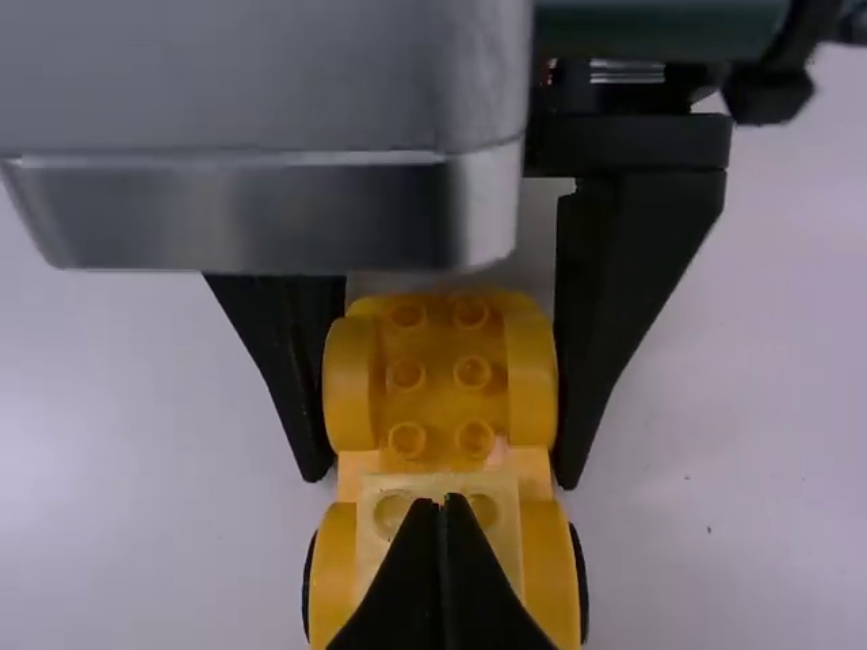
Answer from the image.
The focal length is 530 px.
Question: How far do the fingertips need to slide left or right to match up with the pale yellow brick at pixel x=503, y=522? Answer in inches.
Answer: right 0.5 in

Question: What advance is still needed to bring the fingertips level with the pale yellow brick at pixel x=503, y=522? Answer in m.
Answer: around 0.007 m

